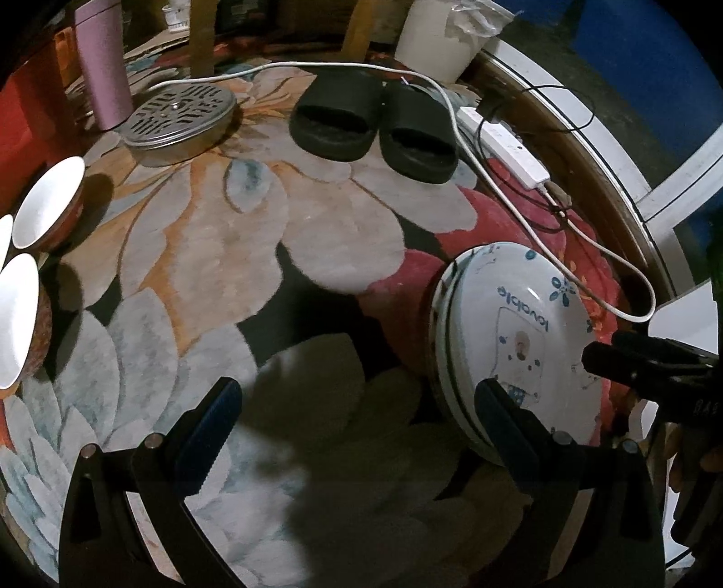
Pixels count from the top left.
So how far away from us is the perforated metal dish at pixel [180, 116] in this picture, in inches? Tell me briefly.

About 7.9 inches.

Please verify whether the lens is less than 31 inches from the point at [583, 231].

yes

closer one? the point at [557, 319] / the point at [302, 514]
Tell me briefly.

Looks like the point at [302, 514].

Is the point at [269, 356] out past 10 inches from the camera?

no

